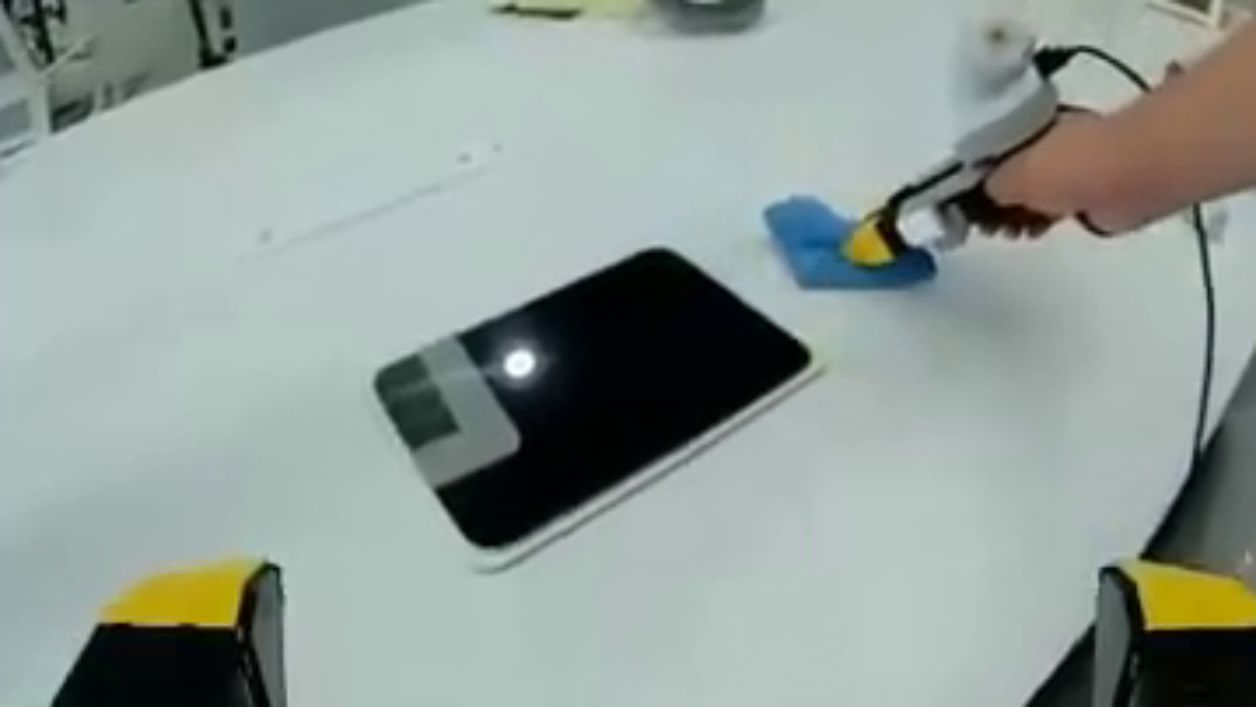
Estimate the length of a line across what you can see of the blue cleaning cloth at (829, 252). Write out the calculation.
Physical size ≈ 10.7 cm
Edges: (768, 223), (903, 288)
Size in the image = sqrt((903 - 768)^2 + (288 - 223)^2) = 150 px
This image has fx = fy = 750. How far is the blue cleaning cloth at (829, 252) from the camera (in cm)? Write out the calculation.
Distance from the camera = focal length * physical size / size in the image = 750 * 10.7 / 150 = 53.5 cm
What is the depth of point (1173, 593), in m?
0.086
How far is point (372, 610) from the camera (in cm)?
30.5
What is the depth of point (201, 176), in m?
0.670
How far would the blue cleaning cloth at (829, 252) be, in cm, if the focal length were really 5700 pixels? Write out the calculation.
Distance from the camera = focal length * physical size / size in the image = 5700 * 10.7 / 150 = 406.6 cm
